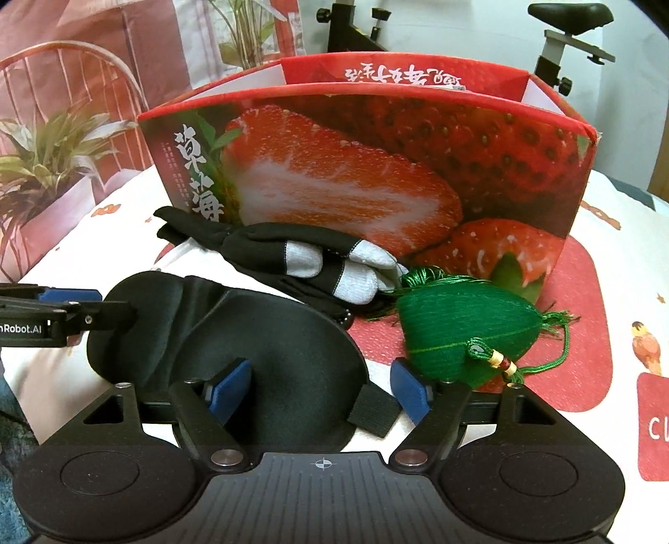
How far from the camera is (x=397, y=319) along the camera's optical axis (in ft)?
0.612

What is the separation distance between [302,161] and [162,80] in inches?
18.53

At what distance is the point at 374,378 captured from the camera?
151 millimetres

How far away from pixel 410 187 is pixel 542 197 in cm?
6.6

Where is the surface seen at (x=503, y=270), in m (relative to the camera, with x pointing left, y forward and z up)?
(-0.101, 0.151, 0.012)

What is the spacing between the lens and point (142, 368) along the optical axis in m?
0.162

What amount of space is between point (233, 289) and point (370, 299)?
8.4 cm

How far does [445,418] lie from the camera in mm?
69

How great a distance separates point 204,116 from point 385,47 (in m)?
1.070

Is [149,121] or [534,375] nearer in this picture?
[534,375]

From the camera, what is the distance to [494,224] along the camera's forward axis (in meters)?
0.136

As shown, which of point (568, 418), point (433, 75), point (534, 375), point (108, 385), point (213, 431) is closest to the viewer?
point (213, 431)

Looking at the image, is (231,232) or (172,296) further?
(231,232)

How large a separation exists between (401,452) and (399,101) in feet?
0.430

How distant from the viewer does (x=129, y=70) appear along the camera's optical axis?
338mm

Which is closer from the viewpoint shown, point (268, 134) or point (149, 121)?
point (268, 134)

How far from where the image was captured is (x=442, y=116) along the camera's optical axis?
11.1cm

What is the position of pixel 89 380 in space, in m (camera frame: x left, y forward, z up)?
(0.175, 0.181, -0.067)

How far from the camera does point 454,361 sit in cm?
12.2

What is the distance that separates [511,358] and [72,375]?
0.294m

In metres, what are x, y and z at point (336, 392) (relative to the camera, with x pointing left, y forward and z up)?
(-0.007, 0.137, -0.046)

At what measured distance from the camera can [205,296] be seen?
185 mm

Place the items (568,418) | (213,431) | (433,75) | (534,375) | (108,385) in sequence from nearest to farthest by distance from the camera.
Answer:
(213,431) → (568,418) → (534,375) → (108,385) → (433,75)
